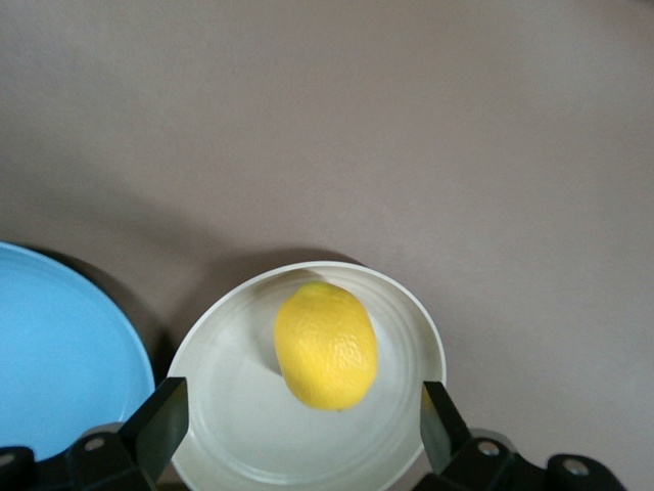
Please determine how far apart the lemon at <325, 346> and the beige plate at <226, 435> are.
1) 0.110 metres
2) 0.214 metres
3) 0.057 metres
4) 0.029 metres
1) 0.110 metres
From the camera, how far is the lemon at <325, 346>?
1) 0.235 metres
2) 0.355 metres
1) 0.235 metres
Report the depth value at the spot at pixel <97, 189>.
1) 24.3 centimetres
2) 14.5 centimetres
1) 24.3 centimetres
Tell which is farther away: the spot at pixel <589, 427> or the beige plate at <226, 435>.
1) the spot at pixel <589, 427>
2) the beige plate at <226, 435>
1) the spot at pixel <589, 427>
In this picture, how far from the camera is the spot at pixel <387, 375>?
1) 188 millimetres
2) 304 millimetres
2) 304 millimetres
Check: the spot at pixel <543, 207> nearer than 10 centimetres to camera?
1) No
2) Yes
1) No
